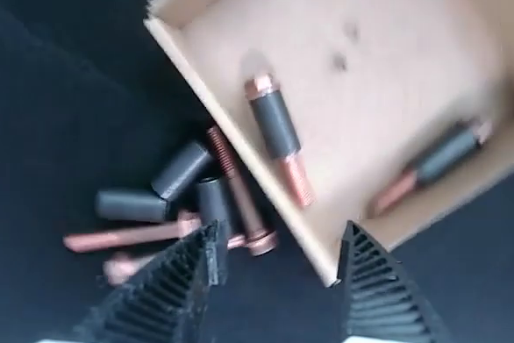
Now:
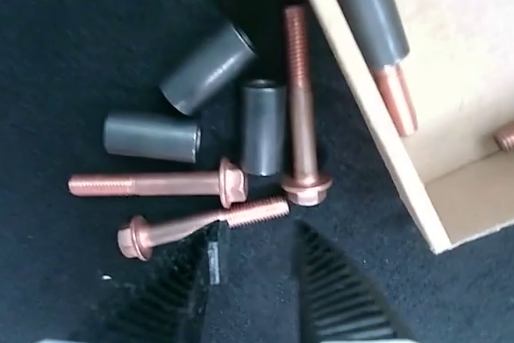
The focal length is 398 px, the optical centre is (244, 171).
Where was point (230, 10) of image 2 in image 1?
[187, 119]
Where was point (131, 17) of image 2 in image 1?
[121, 124]
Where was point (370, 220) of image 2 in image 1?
[295, 271]
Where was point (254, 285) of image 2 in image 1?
[208, 335]
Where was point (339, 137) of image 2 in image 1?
[265, 204]
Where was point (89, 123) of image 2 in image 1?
[83, 196]
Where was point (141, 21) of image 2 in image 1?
[128, 126]
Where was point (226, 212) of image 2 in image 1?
hidden
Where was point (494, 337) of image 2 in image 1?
out of view
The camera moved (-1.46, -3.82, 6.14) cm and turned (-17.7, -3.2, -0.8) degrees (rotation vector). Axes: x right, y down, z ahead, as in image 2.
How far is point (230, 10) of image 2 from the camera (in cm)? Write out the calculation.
Same point in image 1: (187, 119)
Lens distortion: small
Without the rotation = (187, 119) rotated by (17.7, 3.2, 0.8) degrees = (207, -16)
Shift in y = -16 − 10 = -26 px
Pixels from centre = -16 − 171 = -187 px
Depth = (focal length × move down − pixels from centre × move ahead) ÷ shift = (398 × (-3.82) − (-187) × 6.14) ÷ (-26) = (-1520.36 − (-1148.18)) ÷ (-26) = -372.18 ÷ (-26) = 14.3 cm
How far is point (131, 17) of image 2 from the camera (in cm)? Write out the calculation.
Same point in image 1: (121, 124)
Lens distortion: small
Without the rotation = (121, 124) rotated by (17.7, 3.2, 0.8) degrees = (137, -10)
Shift in y = -10 − 17 = -27 px
Pixels from centre = -10 − 171 = -181 px
Depth = (focal length × move down − pixels from centre × move ahead) ÷ shift = (398 × (-3.82) − (-181) × 6.14) ÷ (-27) = (-1520.36 − (-1111.34)) ÷ (-27) = -409.02 ÷ (-27) = 15.1 cm
